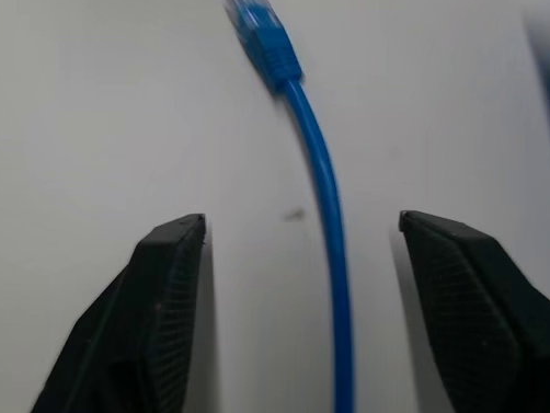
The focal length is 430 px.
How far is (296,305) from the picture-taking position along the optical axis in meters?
0.115

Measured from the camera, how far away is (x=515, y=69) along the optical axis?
164mm

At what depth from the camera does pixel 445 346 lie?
82mm

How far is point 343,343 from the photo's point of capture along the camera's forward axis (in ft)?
0.366

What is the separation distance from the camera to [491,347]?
0.067 metres

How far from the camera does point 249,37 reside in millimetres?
136

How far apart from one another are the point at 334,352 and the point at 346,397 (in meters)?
0.011

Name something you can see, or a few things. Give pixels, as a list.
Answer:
- blue cable (327, 209)

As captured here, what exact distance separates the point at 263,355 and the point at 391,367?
3.3cm

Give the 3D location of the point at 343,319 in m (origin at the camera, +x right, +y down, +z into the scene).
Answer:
(0.018, 0.029, 0.113)

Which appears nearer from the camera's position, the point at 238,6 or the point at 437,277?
the point at 437,277

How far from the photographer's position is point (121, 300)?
6.8 cm

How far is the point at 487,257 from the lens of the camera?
0.074 metres

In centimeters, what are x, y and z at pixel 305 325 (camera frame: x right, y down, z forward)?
(0.8, 3.1, 11.3)

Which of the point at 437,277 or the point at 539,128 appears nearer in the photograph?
the point at 437,277

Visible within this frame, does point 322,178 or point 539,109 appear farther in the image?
point 539,109

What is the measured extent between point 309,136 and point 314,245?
0.032 meters
